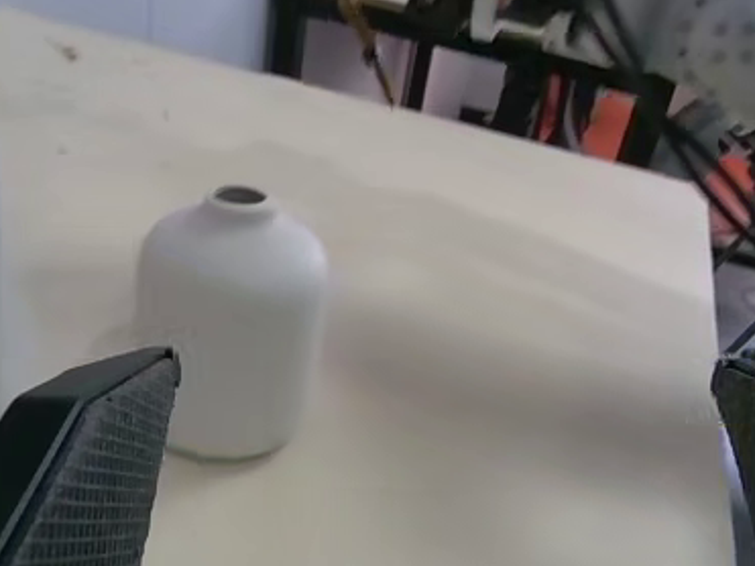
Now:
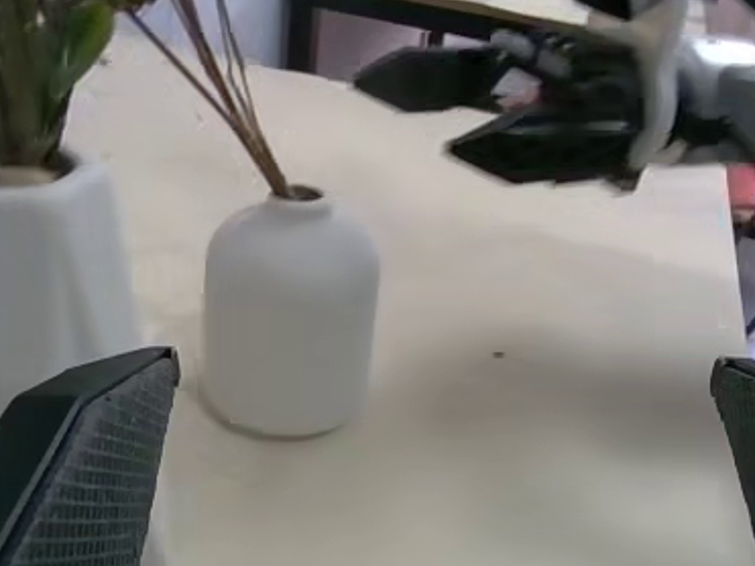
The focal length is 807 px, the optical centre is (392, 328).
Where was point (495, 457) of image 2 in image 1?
[446, 487]
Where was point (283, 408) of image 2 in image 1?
[216, 428]
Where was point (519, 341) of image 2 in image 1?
[481, 362]
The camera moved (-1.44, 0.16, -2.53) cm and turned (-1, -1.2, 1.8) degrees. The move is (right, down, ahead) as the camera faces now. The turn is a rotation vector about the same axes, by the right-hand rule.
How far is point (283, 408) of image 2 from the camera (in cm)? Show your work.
In image 1: (216, 428)
Lens distortion: small
Without the rotation = (216, 428) rotated by (1, 1.2, -1.8) degrees = (237, 419)
Shift in x = 237 - 283 = -46 px
Pixels from centre = 237 - 392 = -155 px
Depth = (focal length * move right - pixels from centre * move ahead) / shift = (807 * (-1.44) - (-155) * (-2.53)) / (-46) = (-1162.08 - 392.15) / (-46) = -1554.23 / (-46) = 33.8 cm
